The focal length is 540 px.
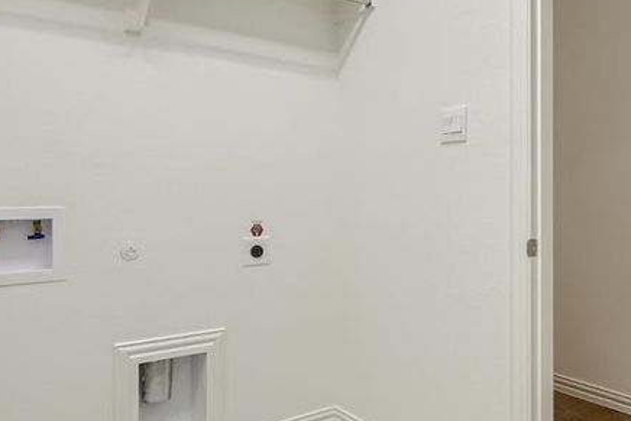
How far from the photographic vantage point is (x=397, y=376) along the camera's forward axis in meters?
2.08

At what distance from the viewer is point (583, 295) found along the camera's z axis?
8.83ft

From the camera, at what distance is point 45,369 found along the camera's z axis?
1.81 m

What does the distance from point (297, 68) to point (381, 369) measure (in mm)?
1264

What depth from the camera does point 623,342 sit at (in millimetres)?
2510

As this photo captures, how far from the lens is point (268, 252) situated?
2.20 m

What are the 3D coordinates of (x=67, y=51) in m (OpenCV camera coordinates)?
(-0.79, -0.52, 1.80)

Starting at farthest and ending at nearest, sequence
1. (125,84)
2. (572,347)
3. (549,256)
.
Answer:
(572,347), (125,84), (549,256)

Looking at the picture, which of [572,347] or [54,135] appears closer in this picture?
[54,135]

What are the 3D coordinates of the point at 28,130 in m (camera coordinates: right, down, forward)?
(-0.88, -0.25, 1.75)

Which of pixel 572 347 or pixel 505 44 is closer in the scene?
pixel 505 44

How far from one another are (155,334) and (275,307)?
1.55 ft

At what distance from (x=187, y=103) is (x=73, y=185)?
479 millimetres

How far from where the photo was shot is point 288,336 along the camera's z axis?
2262mm

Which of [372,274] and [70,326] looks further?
[372,274]

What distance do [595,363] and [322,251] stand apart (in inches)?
59.5

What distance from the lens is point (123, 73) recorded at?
1.89m

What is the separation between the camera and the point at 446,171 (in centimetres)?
185

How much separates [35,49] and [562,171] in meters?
2.42

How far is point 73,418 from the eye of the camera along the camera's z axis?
1857 millimetres

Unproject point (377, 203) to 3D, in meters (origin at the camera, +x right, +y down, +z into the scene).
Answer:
(0.26, -0.03, 2.17)

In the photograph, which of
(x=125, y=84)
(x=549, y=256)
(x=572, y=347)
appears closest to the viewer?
(x=549, y=256)

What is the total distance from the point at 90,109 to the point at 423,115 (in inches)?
44.5
